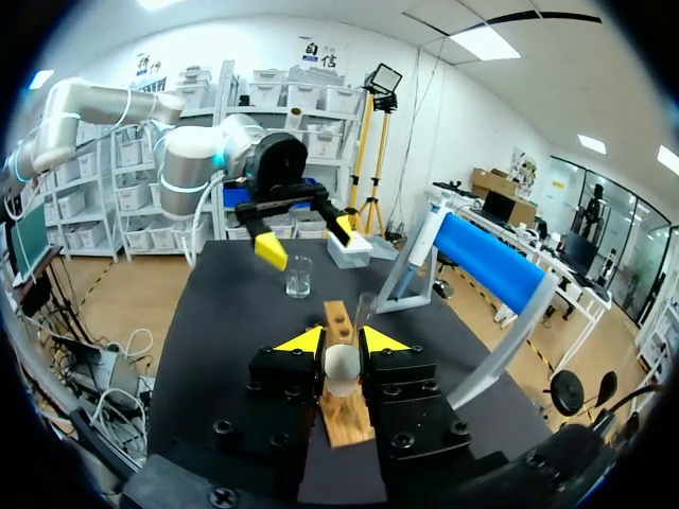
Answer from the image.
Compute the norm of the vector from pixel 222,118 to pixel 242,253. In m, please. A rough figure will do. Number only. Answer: 1.41
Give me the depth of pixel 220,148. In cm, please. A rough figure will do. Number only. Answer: 33
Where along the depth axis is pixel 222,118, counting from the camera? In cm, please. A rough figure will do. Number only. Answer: 136
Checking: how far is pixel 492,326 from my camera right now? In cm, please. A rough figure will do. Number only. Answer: 155
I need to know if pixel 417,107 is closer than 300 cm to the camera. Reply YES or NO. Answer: YES.
